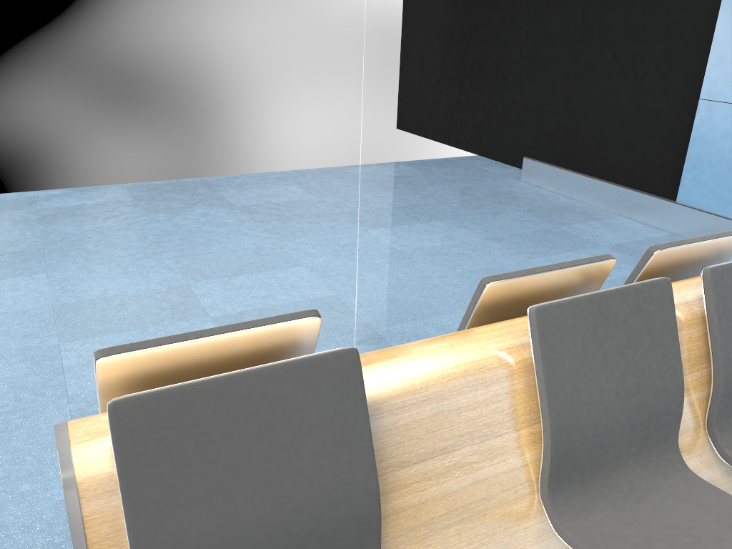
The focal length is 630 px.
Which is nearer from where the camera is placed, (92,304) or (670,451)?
(670,451)

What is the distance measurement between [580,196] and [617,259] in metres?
1.53

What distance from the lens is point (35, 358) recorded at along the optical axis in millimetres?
2947

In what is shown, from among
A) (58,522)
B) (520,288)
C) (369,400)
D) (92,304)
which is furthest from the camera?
(92,304)

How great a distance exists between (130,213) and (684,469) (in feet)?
14.5

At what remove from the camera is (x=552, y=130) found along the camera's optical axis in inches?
258

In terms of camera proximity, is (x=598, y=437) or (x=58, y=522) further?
(x=58, y=522)

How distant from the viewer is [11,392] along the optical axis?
8.79ft

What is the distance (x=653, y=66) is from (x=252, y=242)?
3718mm

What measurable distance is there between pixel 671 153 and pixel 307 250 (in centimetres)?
327

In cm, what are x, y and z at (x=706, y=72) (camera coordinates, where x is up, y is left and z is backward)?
(148, -250, -465)

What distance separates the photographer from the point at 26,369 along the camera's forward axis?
285 cm

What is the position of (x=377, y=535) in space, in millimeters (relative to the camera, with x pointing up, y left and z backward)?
(-555, -25, -1348)

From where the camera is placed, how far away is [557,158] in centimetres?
655

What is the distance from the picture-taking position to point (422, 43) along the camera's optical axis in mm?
8377

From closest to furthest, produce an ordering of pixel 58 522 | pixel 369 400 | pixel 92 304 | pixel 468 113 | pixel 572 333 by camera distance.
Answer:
pixel 369 400
pixel 572 333
pixel 58 522
pixel 92 304
pixel 468 113

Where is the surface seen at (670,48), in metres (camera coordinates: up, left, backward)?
(1.87, -2.52, -5.25)

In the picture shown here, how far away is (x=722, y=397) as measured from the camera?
72.6 inches

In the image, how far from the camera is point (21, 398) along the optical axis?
2646mm

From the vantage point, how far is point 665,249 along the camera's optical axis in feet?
6.49

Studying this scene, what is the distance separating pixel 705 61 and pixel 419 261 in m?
2.89

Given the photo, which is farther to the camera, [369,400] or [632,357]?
[632,357]

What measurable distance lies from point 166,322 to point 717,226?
3969 mm
